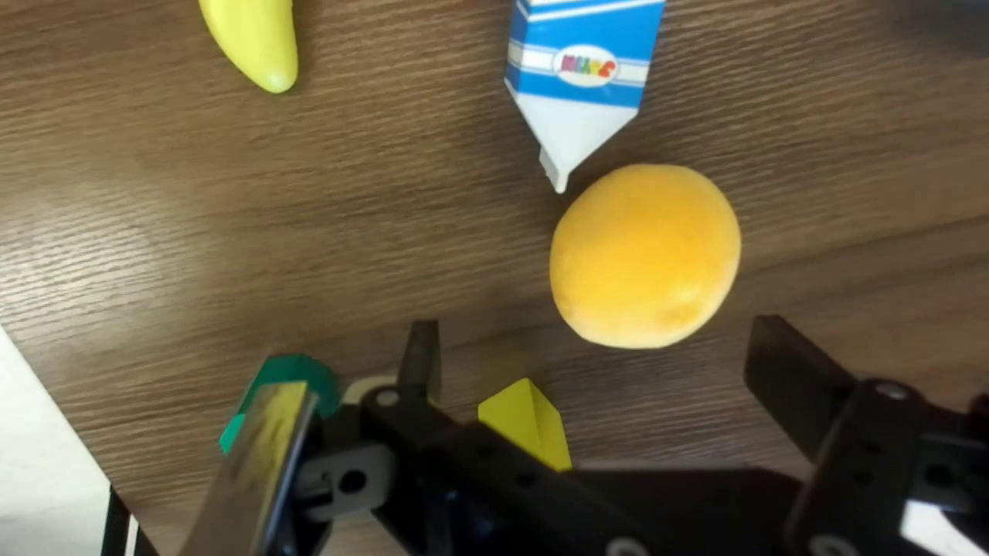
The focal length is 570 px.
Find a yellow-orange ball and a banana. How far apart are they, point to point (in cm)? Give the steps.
Yellow-orange ball: at (647, 238), depth ≈ 18.3 cm
Banana: at (249, 24), depth ≈ 17.8 cm
Gap across the image ≈ 14.3 cm
Depth gap = 18.3 - 17.8 = 0.5 cm
Straight-line distance = sqrt(gap across the image^2 + depth gap^2) = sqrt(14.3^2 + 0.5^2) = 14.3 cm
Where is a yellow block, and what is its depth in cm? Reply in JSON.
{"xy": [516, 411], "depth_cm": 25.8}
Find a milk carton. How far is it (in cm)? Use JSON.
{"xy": [582, 41], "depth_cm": 16.4}
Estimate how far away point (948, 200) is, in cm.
23.4
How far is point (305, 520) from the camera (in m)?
0.11
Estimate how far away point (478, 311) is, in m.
0.25
